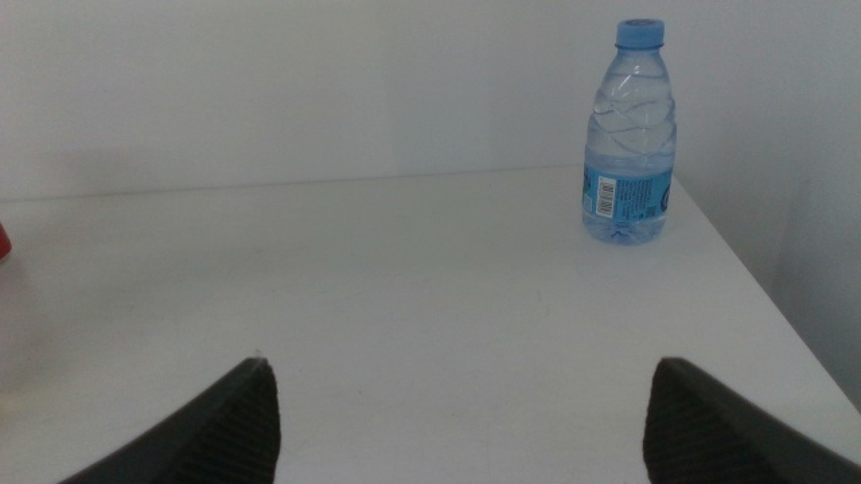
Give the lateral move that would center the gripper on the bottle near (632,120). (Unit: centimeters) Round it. Around 14cm right.
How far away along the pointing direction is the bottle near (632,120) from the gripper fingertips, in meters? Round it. That'd be 0.34m.
